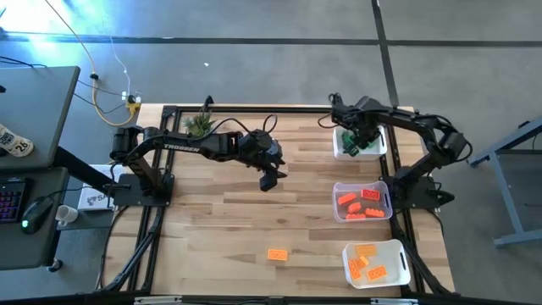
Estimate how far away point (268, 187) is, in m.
0.821
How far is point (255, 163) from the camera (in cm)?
82.6
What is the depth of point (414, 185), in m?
0.951
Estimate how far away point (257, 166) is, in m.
0.840
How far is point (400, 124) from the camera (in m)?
0.735
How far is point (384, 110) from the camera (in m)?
0.762
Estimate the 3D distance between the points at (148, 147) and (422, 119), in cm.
69.8
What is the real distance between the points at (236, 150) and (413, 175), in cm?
56.3
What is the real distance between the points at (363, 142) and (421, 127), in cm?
27.8
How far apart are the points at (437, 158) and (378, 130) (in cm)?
28.6
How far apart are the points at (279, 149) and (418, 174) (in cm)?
44.1
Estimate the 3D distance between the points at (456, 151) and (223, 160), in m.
0.605
